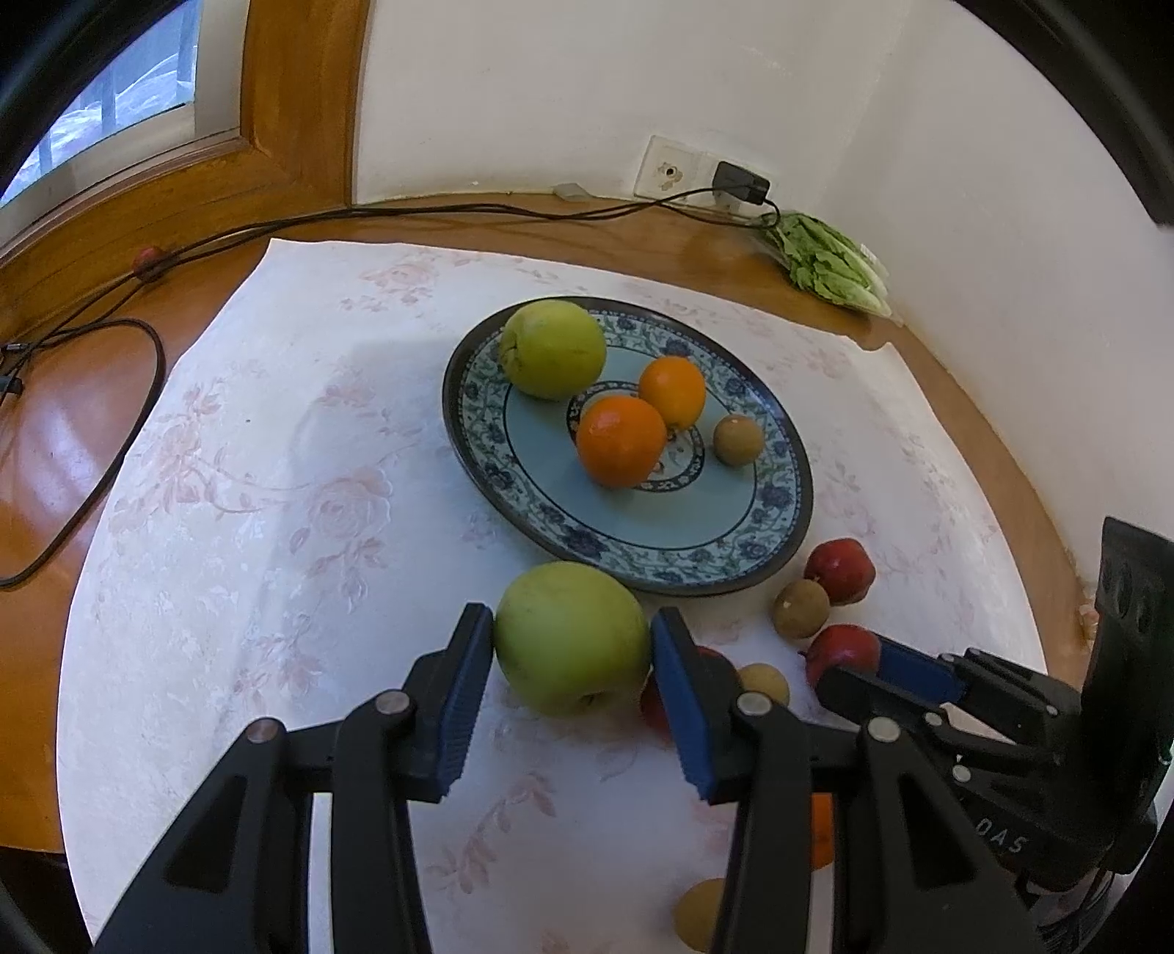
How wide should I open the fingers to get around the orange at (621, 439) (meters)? Somewhere near 0.033 meters.
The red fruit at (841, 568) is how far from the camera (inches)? Approximately 6.4 inches.
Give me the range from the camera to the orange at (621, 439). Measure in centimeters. About 16.0 centimeters from the camera.
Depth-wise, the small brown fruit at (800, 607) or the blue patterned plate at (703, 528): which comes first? The small brown fruit is closer.
